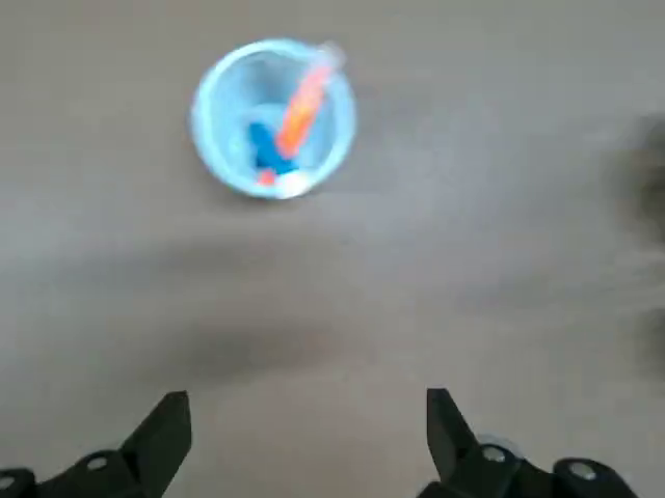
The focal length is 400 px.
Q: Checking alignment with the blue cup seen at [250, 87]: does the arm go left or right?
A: Left!
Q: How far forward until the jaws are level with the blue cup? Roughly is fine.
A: 132 millimetres or so.
